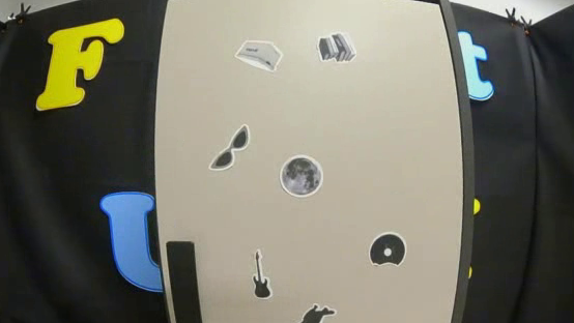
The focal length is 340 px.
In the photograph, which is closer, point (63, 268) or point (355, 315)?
point (355, 315)

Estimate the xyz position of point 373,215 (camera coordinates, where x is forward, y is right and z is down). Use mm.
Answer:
(295, 78, 55)

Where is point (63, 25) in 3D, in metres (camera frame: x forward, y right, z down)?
(0.782, -0.665, -0.494)

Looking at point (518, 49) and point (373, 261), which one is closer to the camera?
point (373, 261)

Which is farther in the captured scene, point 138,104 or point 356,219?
point 138,104

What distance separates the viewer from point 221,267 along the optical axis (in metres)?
0.28

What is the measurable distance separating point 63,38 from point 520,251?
5.040 ft

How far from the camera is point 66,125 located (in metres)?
0.76

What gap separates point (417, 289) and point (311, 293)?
104mm

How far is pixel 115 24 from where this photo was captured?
0.79 m

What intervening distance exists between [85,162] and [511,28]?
137.9 cm

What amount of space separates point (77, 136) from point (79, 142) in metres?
0.02

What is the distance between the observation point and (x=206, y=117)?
0.990ft

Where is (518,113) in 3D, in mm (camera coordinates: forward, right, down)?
(865, 704, -194)

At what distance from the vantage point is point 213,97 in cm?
30.4

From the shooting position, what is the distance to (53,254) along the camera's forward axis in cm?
71.0

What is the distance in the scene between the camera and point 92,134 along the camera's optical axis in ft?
2.51

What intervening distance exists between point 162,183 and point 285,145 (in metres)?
0.12

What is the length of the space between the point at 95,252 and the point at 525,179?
123.3cm

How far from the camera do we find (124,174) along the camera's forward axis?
76.2 centimetres

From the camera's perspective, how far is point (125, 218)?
0.70 meters
